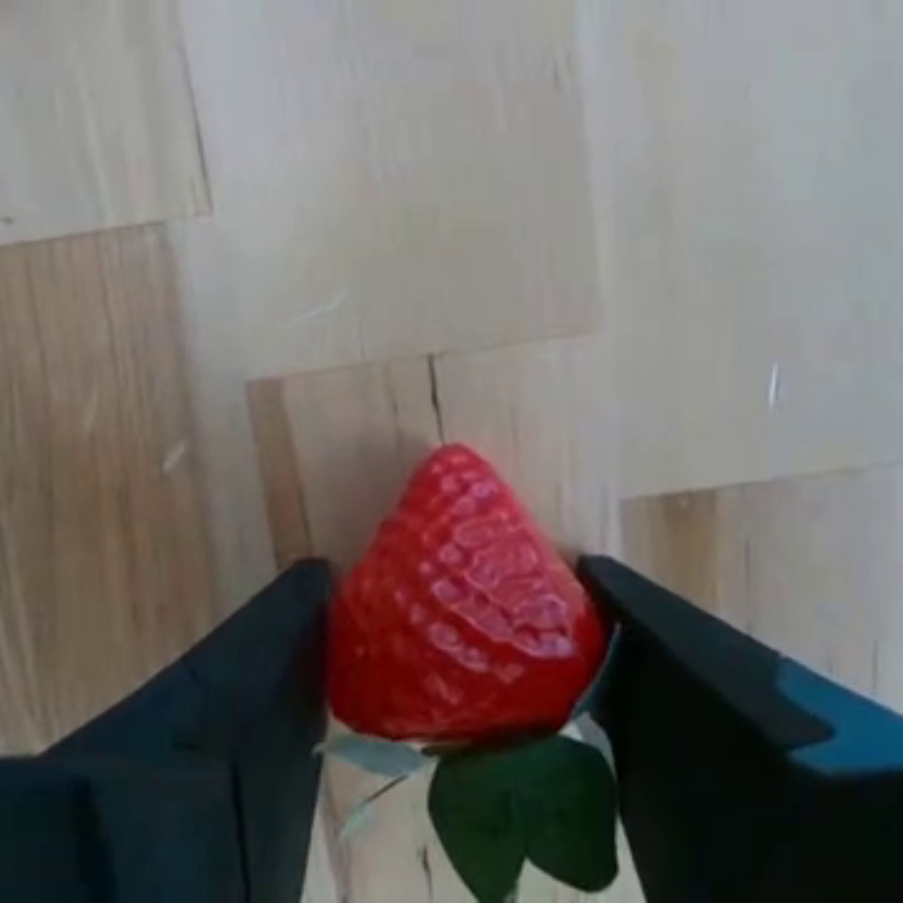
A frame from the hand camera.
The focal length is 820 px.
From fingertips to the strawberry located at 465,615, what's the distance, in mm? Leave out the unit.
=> 22
